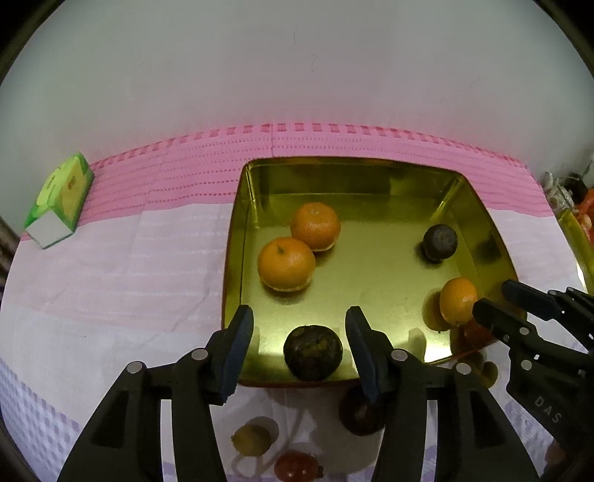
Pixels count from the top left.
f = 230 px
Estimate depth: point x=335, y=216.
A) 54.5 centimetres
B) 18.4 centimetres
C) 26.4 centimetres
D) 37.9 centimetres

B) 18.4 centimetres

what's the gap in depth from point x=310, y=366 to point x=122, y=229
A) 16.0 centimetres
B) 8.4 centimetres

B) 8.4 centimetres

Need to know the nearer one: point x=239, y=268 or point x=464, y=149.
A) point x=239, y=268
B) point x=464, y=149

A) point x=239, y=268

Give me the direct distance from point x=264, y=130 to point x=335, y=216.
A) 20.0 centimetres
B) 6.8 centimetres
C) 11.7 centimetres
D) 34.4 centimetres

A) 20.0 centimetres

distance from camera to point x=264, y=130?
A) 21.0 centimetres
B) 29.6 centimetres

B) 29.6 centimetres

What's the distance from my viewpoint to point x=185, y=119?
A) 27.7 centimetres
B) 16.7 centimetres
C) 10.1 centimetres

A) 27.7 centimetres

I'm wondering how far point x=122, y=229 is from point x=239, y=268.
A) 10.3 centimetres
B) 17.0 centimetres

B) 17.0 centimetres

